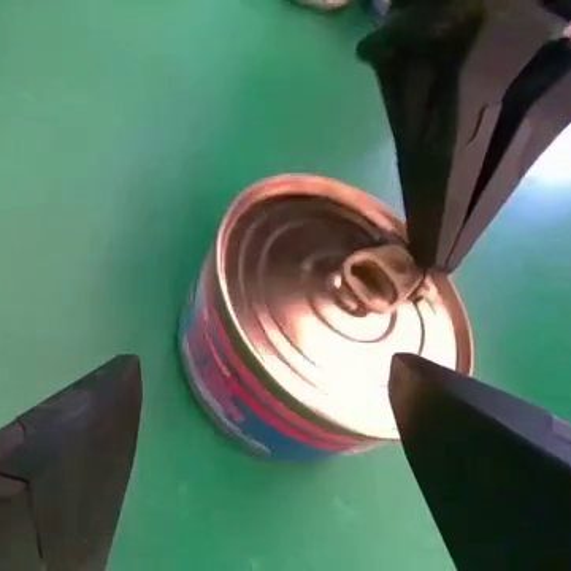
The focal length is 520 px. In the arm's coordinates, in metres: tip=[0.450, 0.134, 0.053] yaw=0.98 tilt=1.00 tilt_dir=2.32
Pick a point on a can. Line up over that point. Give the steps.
Can: pixel (286, 348)
Going straight down, the gripper lands at: (193, 448)
Error right in the image: about 0.013 m
Error up in the image: about 0.017 m
Image right, in the arm's axes = (cos(yaw), sin(yaw)) = (cos(0.98), sin(0.98)) = (0.557, 0.830)
Image up, in the arm's axes = (-sin(yaw), cos(yaw)) = (-0.830, 0.557)
Move = error right * image right + error up * image up = 0.013 * (0.557, 0.830) + 0.017 * (-0.830, 0.557) = (-0.007, 0.020) m
Target = tip + move = (0.450, 0.134) + (-0.007, 0.020) = (0.443, 0.154) m
Length of the move = sqrt((-0.007)^2 + 0.020^2) = 0.021 m
Lined up already (within 0.02 m)? 0.021 >= 0.02, so no
